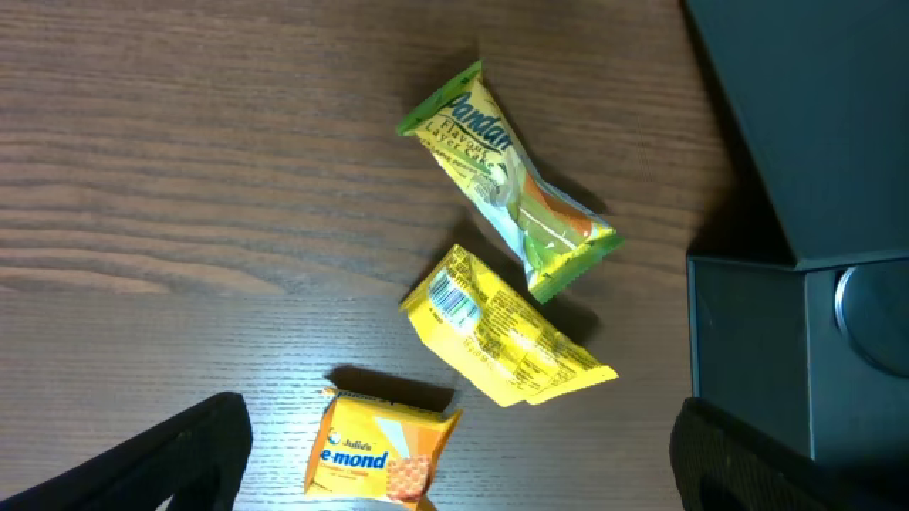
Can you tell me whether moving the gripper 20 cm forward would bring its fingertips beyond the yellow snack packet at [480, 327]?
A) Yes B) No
A
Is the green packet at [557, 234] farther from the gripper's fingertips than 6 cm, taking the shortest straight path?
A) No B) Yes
B
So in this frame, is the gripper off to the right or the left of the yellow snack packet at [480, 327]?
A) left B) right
A
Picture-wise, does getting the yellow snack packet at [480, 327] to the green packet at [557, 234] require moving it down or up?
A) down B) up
B
